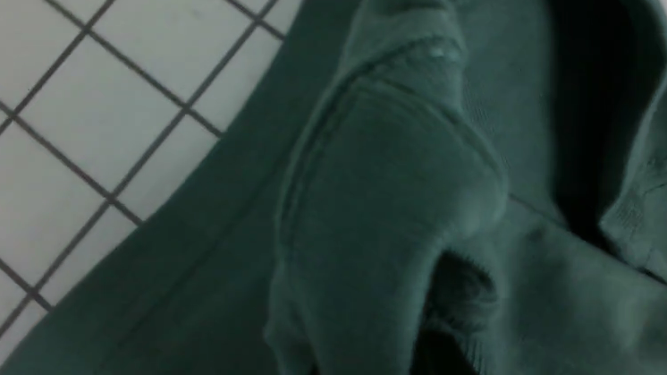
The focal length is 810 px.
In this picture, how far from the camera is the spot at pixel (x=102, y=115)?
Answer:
Around 28.7 cm.
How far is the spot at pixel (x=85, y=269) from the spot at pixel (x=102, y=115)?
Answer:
It's about 5.4 cm.
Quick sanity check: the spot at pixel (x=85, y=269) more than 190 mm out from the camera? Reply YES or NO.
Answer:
YES
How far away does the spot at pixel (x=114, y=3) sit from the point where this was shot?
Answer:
29.6 cm, roughly.
